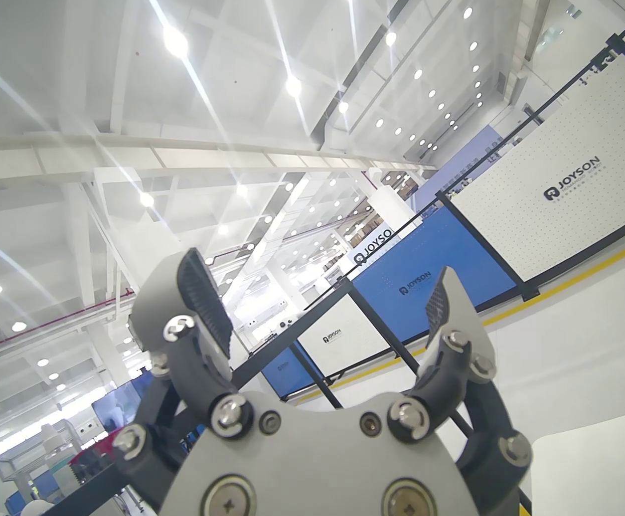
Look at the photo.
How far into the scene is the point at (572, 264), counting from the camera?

Maybe 1.68 m.

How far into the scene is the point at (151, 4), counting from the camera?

Maybe 3.79 m.

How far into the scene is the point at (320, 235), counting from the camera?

Maybe 12.62 m.

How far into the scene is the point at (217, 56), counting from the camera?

Maybe 5.21 m.

